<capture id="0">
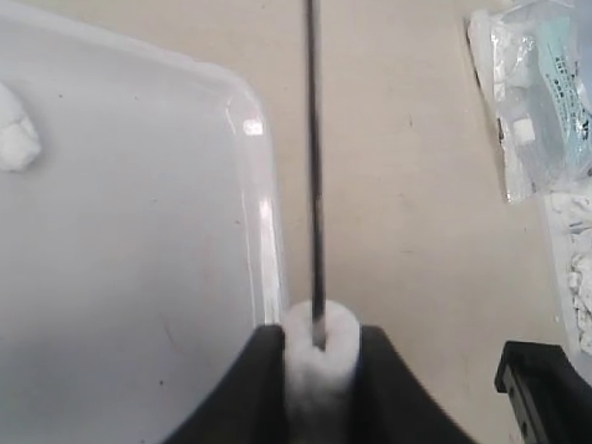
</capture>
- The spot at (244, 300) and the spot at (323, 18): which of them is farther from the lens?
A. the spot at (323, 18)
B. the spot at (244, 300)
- A
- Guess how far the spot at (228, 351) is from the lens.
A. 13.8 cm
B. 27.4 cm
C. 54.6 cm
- B
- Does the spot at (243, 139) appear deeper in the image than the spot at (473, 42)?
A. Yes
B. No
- B
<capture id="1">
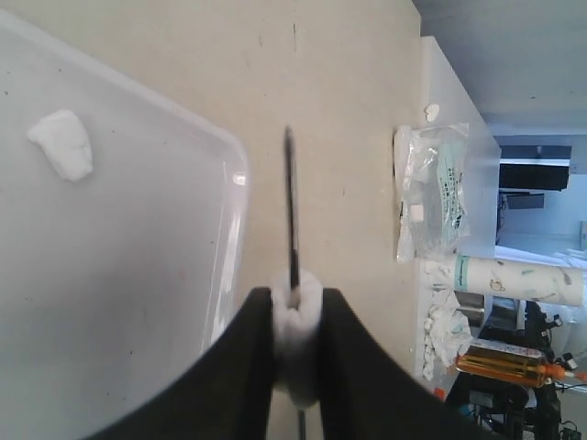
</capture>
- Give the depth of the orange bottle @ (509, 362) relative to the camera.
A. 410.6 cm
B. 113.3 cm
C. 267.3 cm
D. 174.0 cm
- B
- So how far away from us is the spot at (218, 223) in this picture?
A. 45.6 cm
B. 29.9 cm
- B
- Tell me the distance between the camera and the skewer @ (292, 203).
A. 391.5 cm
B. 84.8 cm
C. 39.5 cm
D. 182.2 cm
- C
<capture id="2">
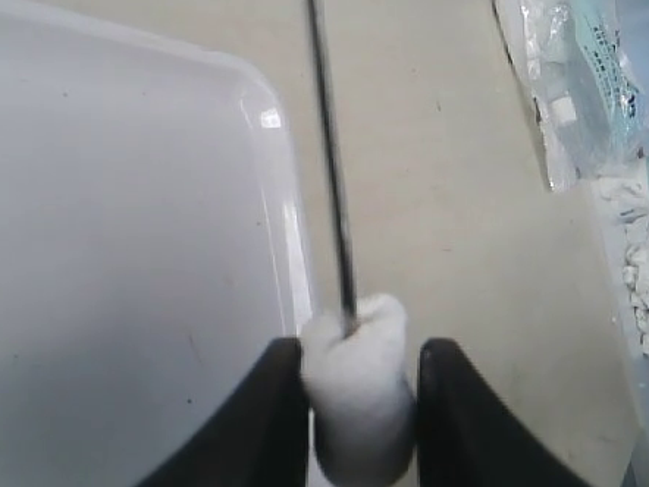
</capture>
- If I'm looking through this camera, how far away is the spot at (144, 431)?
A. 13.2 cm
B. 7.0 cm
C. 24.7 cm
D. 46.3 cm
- C
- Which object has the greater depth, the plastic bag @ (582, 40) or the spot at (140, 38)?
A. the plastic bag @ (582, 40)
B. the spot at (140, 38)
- A
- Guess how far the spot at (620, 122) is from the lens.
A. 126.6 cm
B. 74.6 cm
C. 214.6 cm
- B
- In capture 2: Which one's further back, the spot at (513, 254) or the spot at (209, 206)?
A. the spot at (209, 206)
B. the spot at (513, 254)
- B
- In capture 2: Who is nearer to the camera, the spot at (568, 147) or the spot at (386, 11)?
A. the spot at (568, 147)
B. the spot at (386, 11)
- B
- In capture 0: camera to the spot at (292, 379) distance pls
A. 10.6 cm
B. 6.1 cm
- A
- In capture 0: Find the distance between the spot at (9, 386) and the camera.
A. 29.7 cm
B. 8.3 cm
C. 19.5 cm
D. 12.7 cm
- C
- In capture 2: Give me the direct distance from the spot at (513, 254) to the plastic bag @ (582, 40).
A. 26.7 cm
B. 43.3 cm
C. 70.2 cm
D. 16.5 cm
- A
